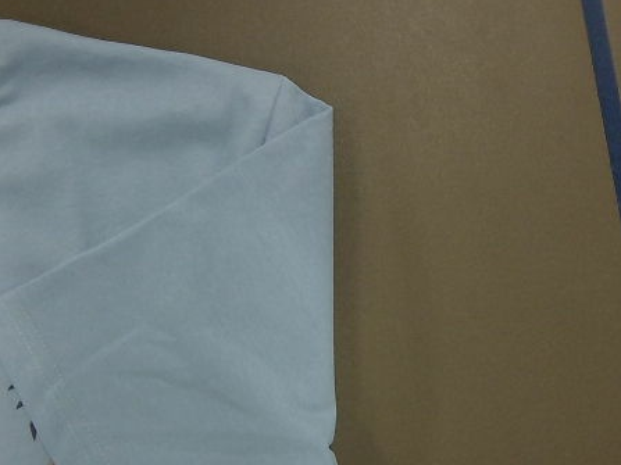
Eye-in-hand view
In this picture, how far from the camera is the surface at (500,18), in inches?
Approx. 12.7 inches
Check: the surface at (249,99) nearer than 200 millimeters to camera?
No
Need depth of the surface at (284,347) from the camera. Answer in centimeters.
Approx. 29.9 centimeters
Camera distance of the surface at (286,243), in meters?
Approx. 0.306 meters
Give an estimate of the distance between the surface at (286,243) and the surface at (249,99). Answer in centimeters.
Approx. 7.4 centimeters
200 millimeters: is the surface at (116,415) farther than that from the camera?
Yes
